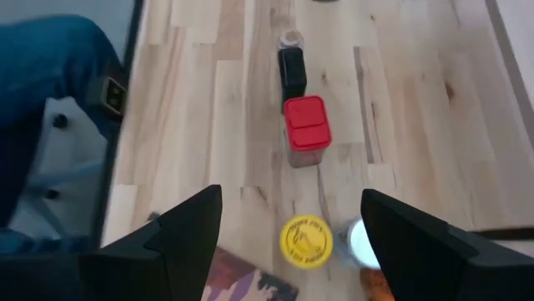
Operator: In this image, is the red-topped tin at pixel column 309, row 134 narrower than 0.12 meters?
Robot: yes
Operator: wondering how long the red-topped tin at pixel column 309, row 134 is
Measure in m. Digits only.
Robot: 0.087
